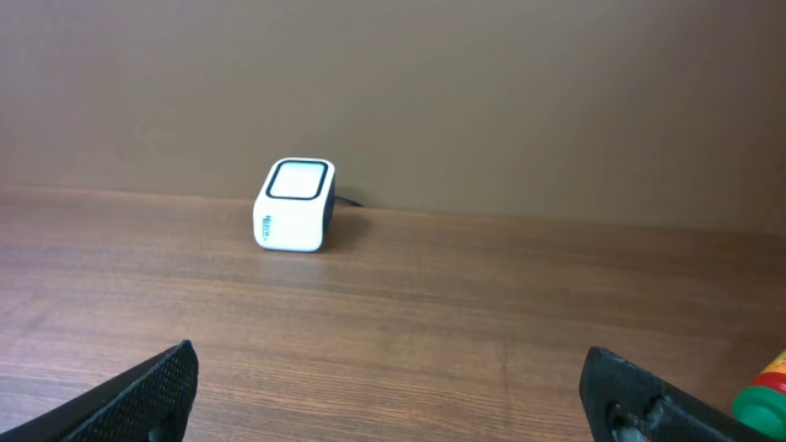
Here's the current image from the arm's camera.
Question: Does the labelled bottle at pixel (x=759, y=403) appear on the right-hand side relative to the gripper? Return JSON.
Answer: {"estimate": true}

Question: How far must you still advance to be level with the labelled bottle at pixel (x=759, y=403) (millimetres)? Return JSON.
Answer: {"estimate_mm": 124}

